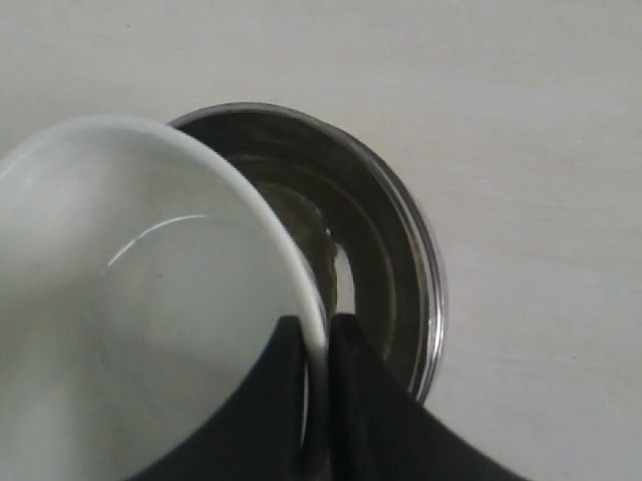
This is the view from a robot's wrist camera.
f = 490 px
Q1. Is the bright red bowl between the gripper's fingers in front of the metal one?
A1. The bowl between the gripper's fingers is white, not red, and it is in front of the metal one.

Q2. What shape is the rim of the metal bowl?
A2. Round, like a circle

Q3. Depth to the white bowl located at [140, 300], please. Answer in a sentence.
A3. Along the camera's viewing axis, the white bowl located at [140, 300] is 15.0 cm out.

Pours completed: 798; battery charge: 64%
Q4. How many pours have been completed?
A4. 798 pours have been completed.

Q5. depth from camera for pixel [220, 267]
Answer in a sentence.
A5. Pixel [220, 267] lies at roughly 14.5 cm from the camera.

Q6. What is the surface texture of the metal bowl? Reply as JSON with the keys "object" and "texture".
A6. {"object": "metal bowl", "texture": "smooth and shiny"}

Q7. How far is pixel [470, 201] from where the picture was taken? Answer in a sentence.
A7. Seen from the camera, pixel [470, 201] lies at a depth of 21.6 cm.

